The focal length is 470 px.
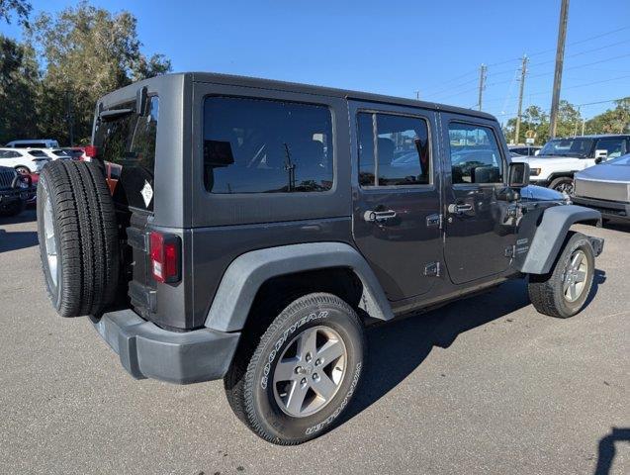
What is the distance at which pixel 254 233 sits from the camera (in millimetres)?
2432

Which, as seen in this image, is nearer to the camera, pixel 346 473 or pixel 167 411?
pixel 346 473

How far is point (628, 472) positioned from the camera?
246cm

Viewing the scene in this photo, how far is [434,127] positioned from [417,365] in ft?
5.92

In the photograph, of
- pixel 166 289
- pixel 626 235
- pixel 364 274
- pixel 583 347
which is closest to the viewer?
pixel 166 289

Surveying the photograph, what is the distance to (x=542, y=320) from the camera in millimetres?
4652

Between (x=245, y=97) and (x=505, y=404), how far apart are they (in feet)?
8.28

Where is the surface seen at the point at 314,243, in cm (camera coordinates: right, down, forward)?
(-1, 4, 265)

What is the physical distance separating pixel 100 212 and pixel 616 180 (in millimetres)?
9798

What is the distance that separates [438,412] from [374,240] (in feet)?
3.85

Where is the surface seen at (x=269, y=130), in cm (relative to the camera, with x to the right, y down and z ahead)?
(-24, -58, 254)

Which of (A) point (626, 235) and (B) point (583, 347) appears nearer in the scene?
(B) point (583, 347)

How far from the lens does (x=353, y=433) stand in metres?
2.79

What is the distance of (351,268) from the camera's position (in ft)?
8.96

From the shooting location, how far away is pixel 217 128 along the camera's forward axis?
2.35 metres

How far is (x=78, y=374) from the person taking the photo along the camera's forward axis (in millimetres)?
3402

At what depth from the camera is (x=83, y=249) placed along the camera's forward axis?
241 cm

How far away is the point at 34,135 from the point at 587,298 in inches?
1603

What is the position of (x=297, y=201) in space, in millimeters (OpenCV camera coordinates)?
(-98, -199, 2604)

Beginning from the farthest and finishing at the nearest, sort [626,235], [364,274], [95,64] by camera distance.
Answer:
[95,64], [626,235], [364,274]

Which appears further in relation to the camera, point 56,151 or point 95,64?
point 95,64

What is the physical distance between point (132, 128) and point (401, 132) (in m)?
1.70

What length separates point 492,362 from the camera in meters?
3.71
